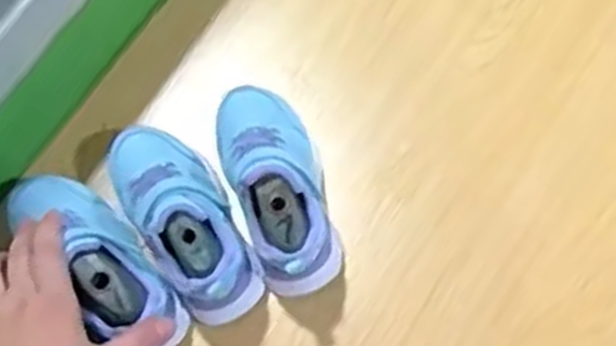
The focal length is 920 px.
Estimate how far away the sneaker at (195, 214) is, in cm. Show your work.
Edge pixels: (125, 128), (246, 313)
Real span across the line of sight ≈ 16.2 cm
Span in the image = √((246 - 125)² + (313 - 128)²) = 221 px
Distance = focal length · real span / span in the image = 920 · 16.2 / 221 = 67.4 cm
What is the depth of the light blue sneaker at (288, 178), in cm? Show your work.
Edge pixels: (237, 87), (320, 291)
Real span across the line of sight ≈ 16.2 cm
Span in the image = √((320 - 237)² + (291 - 87)²) = 220 px
Distance = focal length · real span / span in the image = 920 · 16.2 / 220 = 67.7 cm
